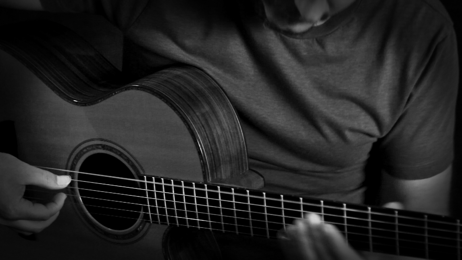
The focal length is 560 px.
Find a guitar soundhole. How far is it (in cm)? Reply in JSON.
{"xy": [109, 192], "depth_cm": 70.0}
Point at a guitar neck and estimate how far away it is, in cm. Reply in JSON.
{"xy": [289, 209], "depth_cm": 61.4}
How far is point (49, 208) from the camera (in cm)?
73.4
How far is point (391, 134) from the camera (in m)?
0.676
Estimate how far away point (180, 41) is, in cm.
71.5
